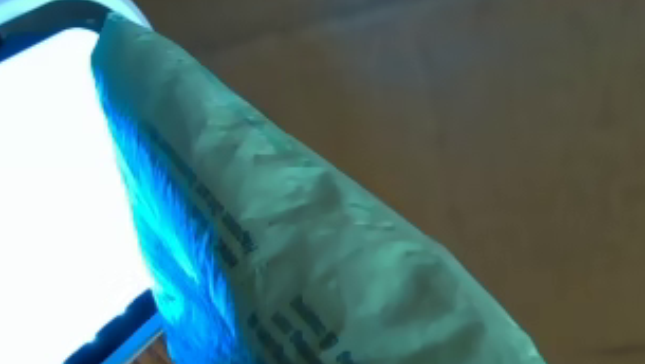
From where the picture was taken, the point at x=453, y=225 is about 22.2 cm away.
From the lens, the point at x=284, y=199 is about 8.7 cm away.
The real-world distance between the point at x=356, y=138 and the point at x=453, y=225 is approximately 4.3 cm.
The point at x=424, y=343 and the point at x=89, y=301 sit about 10.5 cm from each other.
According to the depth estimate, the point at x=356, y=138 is 21.7 cm from the camera.
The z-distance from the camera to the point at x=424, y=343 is 7.3 cm.
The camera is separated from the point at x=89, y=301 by 15.7 cm.
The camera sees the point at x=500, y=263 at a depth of 22.5 cm.
